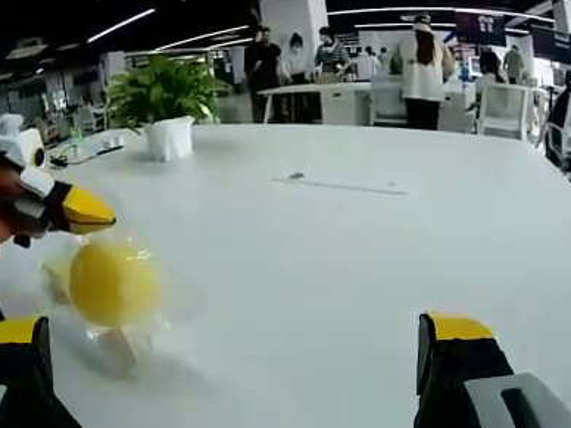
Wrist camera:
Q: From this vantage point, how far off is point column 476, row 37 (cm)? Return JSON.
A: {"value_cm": 231.7}
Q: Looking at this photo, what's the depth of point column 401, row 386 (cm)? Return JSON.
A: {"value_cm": 21.9}
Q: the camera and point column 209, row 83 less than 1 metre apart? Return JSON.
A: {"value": true}
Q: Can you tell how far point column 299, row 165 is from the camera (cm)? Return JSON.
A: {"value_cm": 74.8}
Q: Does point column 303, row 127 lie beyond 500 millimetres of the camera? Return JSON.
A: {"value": true}
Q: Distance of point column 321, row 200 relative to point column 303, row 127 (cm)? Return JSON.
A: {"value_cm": 68.8}
